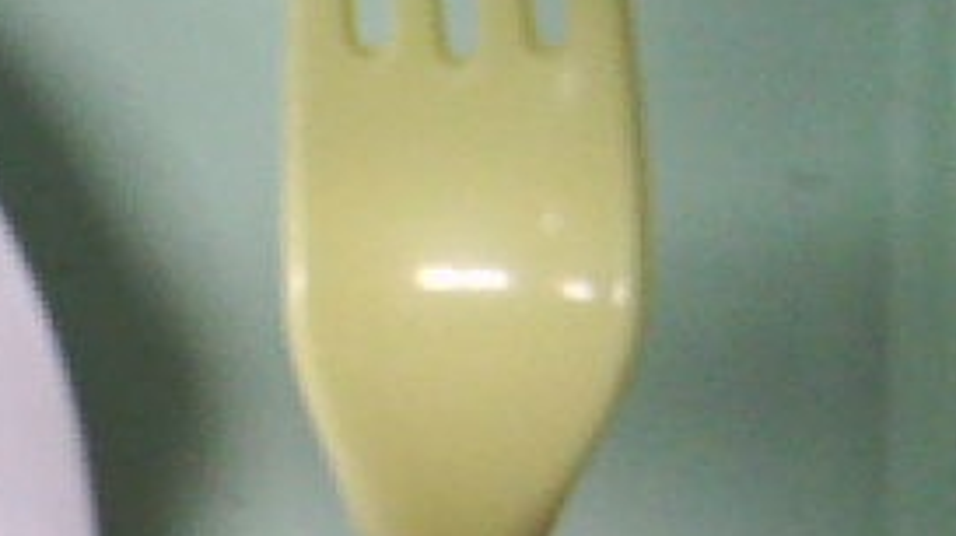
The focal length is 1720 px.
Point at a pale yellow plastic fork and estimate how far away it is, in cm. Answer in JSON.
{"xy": [467, 239], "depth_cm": 11.3}
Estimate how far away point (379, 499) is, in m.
0.112
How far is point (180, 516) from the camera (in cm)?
24.7
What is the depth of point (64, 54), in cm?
24.8
